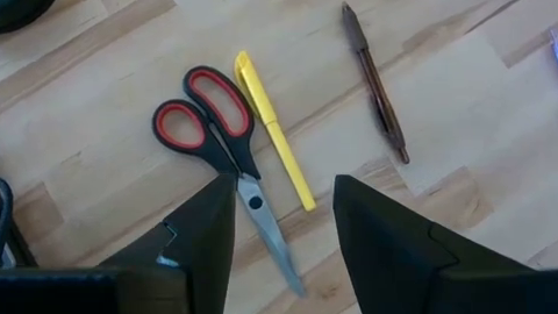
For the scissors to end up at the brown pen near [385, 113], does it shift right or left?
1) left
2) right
2
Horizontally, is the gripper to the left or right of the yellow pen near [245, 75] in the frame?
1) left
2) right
2
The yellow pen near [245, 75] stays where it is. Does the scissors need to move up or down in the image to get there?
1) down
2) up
2
